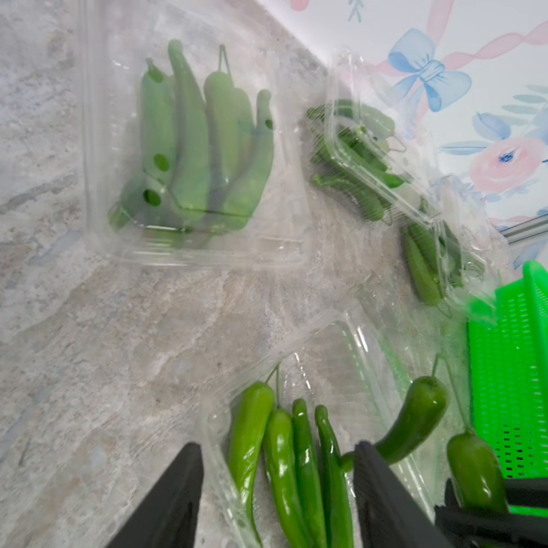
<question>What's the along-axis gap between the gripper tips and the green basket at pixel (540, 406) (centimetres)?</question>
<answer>17.9cm</answer>
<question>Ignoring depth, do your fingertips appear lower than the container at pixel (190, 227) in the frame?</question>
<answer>yes</answer>
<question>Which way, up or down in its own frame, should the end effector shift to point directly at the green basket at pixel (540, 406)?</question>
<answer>down</answer>
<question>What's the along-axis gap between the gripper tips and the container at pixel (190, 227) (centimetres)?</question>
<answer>11.9cm</answer>
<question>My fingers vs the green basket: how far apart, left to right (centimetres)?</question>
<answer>right by 28.8cm</answer>
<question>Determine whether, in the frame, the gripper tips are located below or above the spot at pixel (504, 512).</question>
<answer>above</answer>
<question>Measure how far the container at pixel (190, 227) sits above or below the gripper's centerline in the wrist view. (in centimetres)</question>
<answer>up by 3.0cm</answer>
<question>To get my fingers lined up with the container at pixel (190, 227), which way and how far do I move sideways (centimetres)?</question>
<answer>left by 5.4cm</answer>
